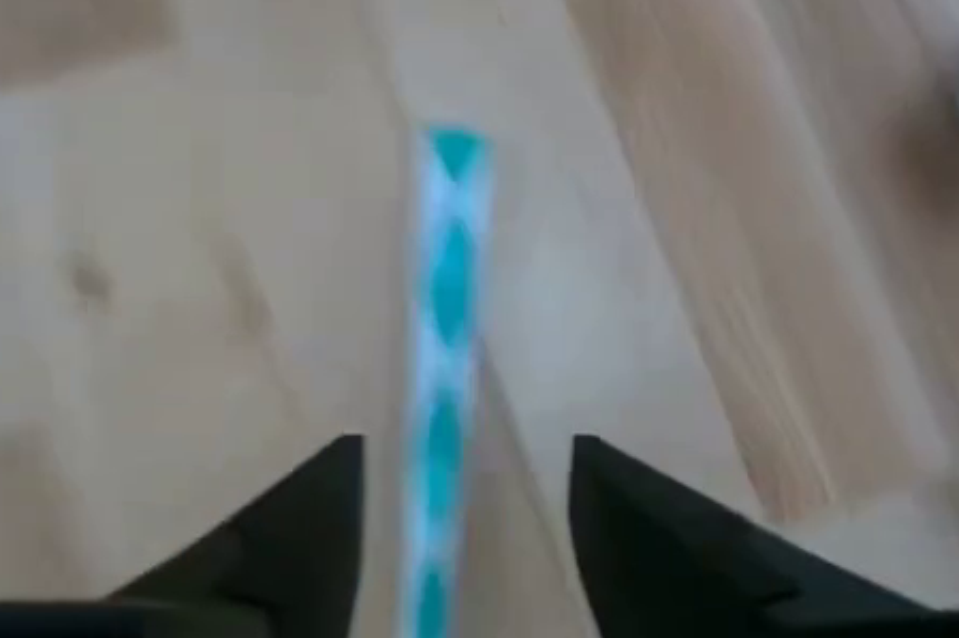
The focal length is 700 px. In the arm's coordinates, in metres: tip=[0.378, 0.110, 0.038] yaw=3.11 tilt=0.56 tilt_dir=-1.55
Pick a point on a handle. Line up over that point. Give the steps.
Handle: pixel (441, 365)
Going straight down, the gripper lands at: (464, 466)
Gap right in the picture ~ -0.005 m
Gap up in the picture ~ 0.021 m
Picture right, in the arm's axes = (cos(yaw), sin(yaw)) = (cos(3.11), sin(3.11)) = (-1.000, 0.032)
Picture up, in the arm's axes = (-sin(yaw), cos(yaw)) = (-0.032, -1.000)
Move = gap right * picture right + gap up * picture up = -0.005 * (-1.000, 0.032) + 0.021 * (-0.032, -1.000) = (0.004, -0.021) m
Target = tip + move = (0.378, 0.110) + (0.004, -0.021) = (0.382, 0.089) m
Distance to move = sqrt(0.004**2 + (-0.021)**2) = 0.021 m
Lined up before moving (within 0.02 m)? 0.021 >= 0.02, so no
